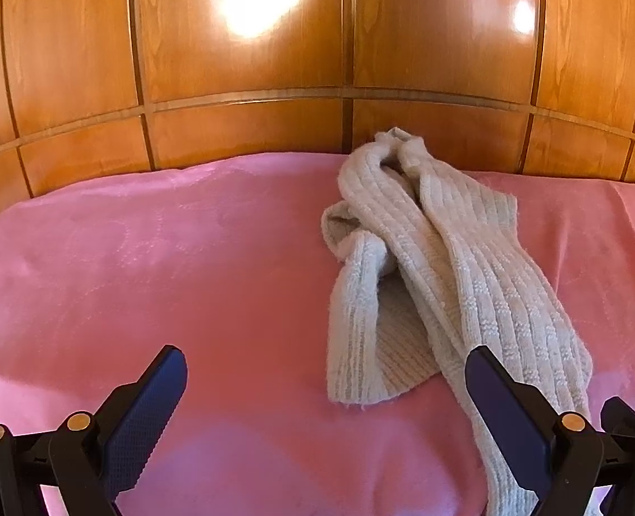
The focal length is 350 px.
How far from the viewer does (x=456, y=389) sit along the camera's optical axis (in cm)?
20.9

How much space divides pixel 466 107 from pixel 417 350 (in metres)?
0.531

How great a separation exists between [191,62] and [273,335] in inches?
19.98

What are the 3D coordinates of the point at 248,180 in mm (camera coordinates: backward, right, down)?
(-533, -110, -122)

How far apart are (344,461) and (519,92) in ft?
2.302

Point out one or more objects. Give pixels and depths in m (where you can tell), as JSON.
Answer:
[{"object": "glossy wooden panelled wardrobe", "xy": [243, 20], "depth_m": 0.475}, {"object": "pale grey ribbed knit garment", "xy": [444, 261]}, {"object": "pink blanket", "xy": [170, 283], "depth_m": 0.328}]

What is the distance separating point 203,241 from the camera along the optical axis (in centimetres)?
39.2

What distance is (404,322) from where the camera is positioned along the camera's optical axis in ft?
0.889

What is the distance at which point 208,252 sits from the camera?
0.372m

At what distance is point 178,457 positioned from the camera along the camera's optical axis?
18.3cm

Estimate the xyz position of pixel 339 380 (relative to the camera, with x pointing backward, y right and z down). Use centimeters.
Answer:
(-22.7, 1.4, 8.4)

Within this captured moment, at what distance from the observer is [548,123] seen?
0.588m

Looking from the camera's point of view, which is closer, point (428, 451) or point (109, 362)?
point (428, 451)

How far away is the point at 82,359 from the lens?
243mm

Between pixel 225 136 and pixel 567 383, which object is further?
pixel 225 136

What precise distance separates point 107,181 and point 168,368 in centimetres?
62.7

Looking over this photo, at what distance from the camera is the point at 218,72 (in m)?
0.530
